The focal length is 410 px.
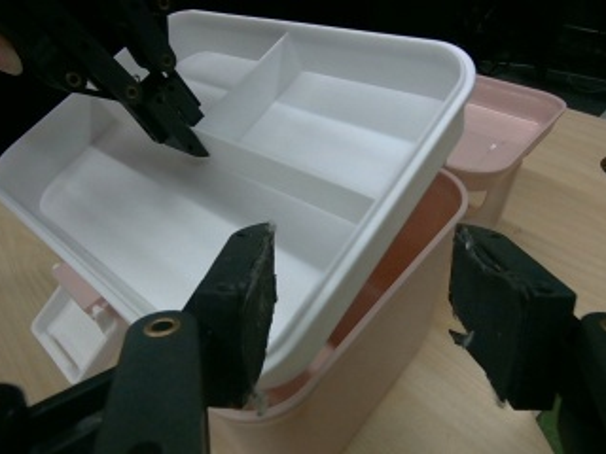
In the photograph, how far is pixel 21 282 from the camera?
1.178 ft

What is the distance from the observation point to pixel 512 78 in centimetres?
181.4

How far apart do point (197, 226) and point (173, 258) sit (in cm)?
1.9

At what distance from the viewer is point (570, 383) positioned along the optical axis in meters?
0.064

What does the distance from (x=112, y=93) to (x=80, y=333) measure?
107 millimetres

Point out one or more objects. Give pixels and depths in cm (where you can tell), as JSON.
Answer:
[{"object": "tray", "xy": [305, 123], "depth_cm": 20.9}, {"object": "box wall", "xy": [391, 294]}]

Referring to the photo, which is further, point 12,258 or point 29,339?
point 12,258

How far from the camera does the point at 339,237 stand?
169 mm

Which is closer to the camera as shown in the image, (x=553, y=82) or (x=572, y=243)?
(x=572, y=243)

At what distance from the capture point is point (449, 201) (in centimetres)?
20.3

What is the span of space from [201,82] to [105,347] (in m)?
0.165

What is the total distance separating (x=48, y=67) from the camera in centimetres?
15.2

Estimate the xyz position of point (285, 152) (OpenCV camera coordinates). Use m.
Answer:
(-0.008, -0.037, 0.202)

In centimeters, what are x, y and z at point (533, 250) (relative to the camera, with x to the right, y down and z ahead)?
(19.0, 2.0, 32.7)

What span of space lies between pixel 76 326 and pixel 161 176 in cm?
8.4

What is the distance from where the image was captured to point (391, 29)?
172.0cm

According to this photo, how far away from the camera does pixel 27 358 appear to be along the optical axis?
1.001ft

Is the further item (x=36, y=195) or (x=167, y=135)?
(x=36, y=195)
